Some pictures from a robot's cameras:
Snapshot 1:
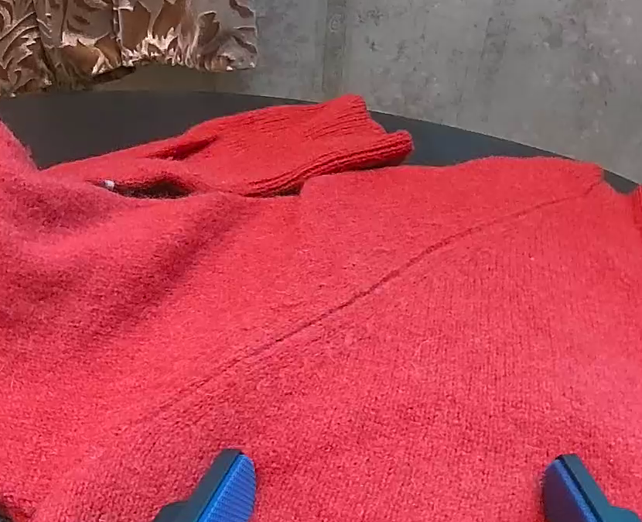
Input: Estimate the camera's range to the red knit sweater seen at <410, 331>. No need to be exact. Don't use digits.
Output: Five inches
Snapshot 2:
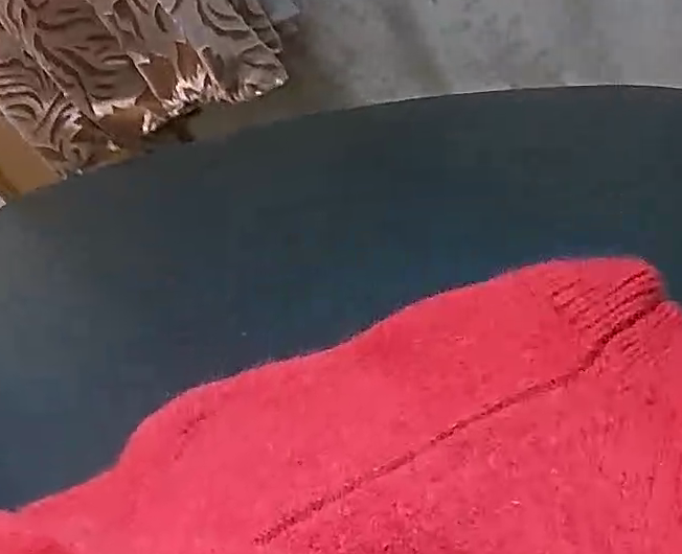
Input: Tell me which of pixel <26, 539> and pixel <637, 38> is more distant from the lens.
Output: Pixel <637, 38>
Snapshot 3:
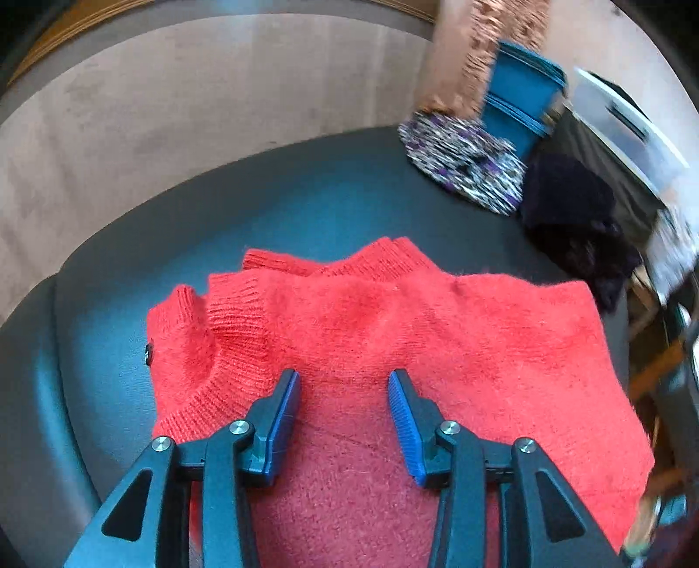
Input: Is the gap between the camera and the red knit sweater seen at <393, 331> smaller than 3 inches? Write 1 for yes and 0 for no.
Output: 0
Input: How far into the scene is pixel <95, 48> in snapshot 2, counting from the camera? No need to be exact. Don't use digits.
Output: Twenty-two inches
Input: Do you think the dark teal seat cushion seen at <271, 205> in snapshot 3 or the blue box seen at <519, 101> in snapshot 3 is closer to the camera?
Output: The dark teal seat cushion
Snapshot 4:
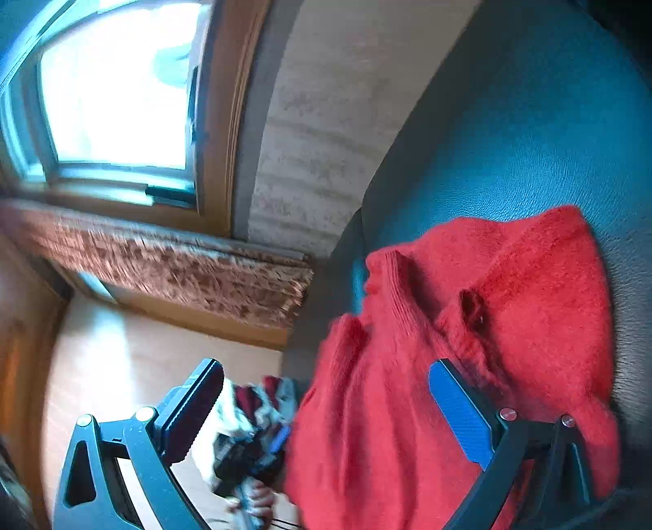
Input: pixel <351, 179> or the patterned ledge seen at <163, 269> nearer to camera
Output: Pixel <351, 179>
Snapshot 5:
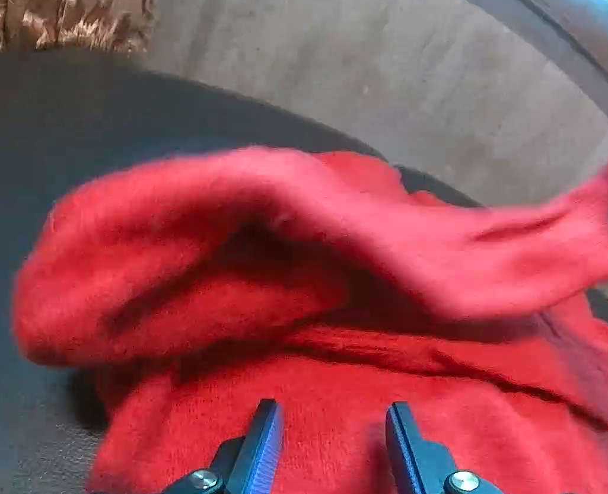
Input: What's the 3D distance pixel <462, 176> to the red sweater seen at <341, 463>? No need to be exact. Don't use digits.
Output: Twenty-three inches
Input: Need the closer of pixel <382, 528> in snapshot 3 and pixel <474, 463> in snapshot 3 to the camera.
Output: Pixel <474, 463> in snapshot 3
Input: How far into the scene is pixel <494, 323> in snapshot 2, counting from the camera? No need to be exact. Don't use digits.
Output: Seven inches
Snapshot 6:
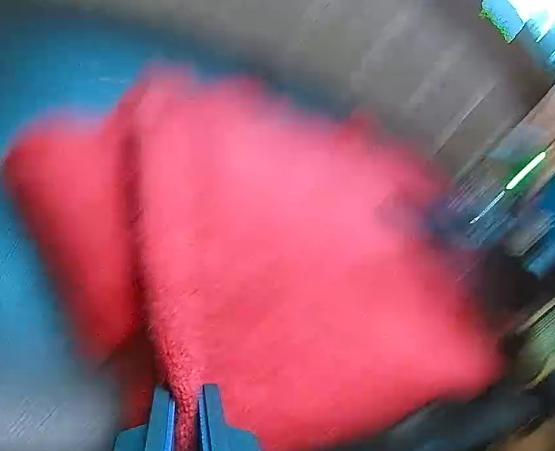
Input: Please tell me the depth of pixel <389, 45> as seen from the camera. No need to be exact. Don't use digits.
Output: Thirty-three inches
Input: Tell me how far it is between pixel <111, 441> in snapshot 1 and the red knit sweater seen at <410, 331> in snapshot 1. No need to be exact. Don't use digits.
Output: Three inches
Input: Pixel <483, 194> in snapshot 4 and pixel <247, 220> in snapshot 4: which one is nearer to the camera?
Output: Pixel <483, 194> in snapshot 4
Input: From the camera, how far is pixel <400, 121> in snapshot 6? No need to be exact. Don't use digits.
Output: Forty inches
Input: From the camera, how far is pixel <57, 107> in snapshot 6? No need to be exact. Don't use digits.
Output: Nine inches
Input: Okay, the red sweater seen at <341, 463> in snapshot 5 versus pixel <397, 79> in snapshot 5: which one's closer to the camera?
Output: The red sweater seen at <341, 463> in snapshot 5
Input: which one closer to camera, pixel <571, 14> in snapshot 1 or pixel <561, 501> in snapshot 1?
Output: Pixel <561, 501> in snapshot 1
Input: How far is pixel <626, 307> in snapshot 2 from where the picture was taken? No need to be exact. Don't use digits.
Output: Six inches
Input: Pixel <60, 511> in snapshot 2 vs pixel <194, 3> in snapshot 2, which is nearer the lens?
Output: Pixel <60, 511> in snapshot 2
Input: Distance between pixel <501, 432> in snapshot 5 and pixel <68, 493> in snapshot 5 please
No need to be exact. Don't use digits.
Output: Six inches
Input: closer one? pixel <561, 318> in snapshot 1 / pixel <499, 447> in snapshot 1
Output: Pixel <499, 447> in snapshot 1
